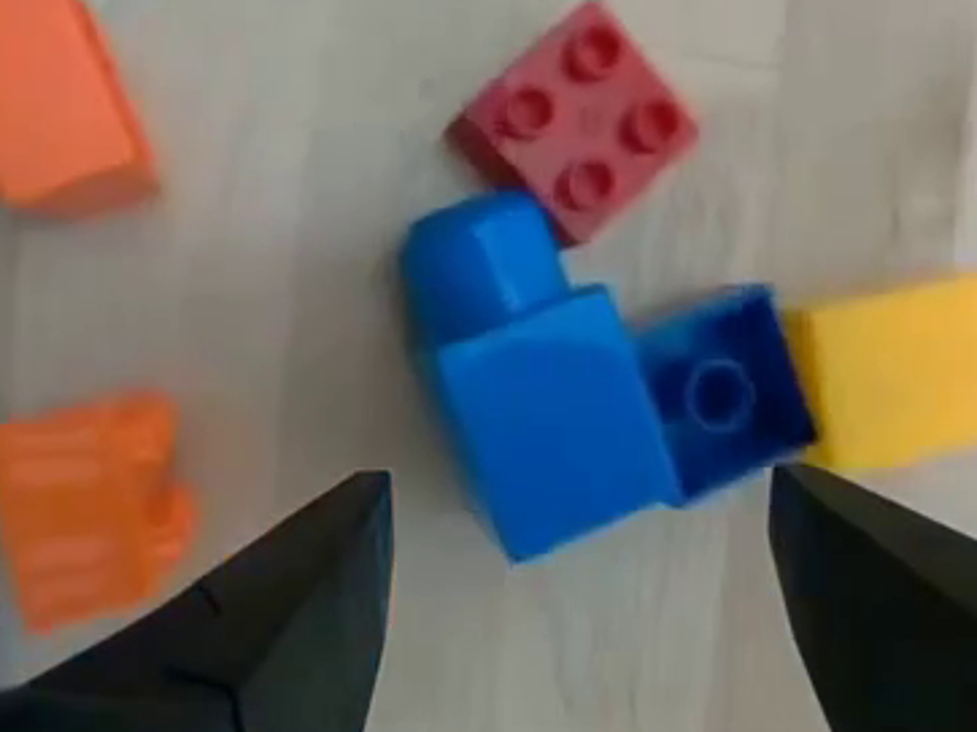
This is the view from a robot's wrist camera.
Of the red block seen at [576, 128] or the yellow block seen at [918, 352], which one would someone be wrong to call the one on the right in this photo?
The red block.
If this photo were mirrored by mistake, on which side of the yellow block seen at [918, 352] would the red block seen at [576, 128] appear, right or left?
Right.
